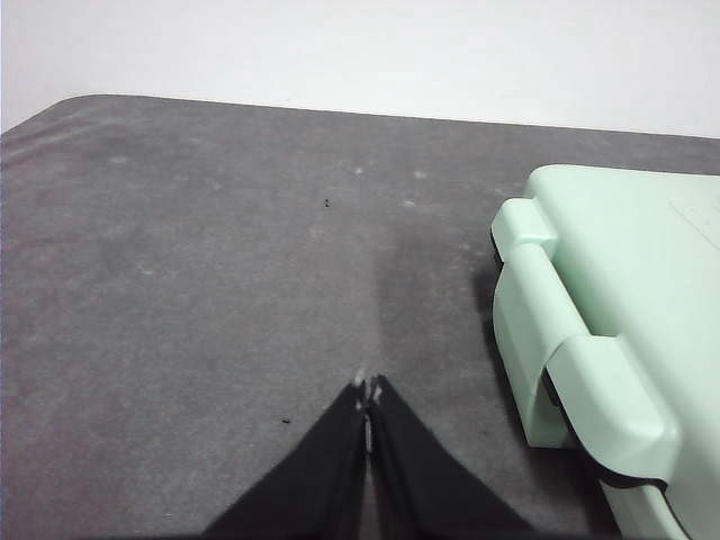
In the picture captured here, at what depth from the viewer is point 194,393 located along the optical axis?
266 millimetres

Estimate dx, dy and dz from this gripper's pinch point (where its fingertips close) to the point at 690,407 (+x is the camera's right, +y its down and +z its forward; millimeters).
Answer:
(105, 15, 46)

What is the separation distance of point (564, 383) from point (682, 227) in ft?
0.42

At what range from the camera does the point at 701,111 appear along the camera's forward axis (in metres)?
0.70

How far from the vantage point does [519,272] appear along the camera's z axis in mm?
261

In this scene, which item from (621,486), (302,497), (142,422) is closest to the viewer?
(302,497)

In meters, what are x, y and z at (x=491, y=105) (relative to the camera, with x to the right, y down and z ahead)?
(0.164, -0.222, 0.687)

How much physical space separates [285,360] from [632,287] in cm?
18.1

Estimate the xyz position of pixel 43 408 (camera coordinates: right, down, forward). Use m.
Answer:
(-0.158, 0.067, 0.250)

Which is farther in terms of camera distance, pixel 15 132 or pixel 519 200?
pixel 15 132

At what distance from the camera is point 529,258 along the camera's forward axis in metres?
0.26

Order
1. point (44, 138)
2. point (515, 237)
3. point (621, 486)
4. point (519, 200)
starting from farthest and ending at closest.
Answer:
point (44, 138) → point (519, 200) → point (515, 237) → point (621, 486)

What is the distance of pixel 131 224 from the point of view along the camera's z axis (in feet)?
1.32

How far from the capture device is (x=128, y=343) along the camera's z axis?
29.2cm

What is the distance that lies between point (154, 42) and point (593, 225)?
1.919 feet

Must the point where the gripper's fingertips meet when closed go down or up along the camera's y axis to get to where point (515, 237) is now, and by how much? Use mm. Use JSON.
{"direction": "up", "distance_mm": 47}

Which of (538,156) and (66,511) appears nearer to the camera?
(66,511)

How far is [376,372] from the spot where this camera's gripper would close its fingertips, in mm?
167

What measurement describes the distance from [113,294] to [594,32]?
62.2cm

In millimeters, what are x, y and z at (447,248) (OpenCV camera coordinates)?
(63, -18, 409)

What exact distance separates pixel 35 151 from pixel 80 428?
37.3 cm

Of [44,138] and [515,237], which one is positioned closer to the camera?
[515,237]

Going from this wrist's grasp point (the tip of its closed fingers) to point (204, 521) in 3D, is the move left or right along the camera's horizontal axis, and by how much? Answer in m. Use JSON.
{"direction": "left", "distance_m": 0.068}

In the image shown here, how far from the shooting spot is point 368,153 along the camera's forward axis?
1.861 ft

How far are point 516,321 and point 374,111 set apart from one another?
1.627 ft

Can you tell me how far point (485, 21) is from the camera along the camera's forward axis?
2.058 ft

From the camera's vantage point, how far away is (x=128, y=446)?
0.777ft
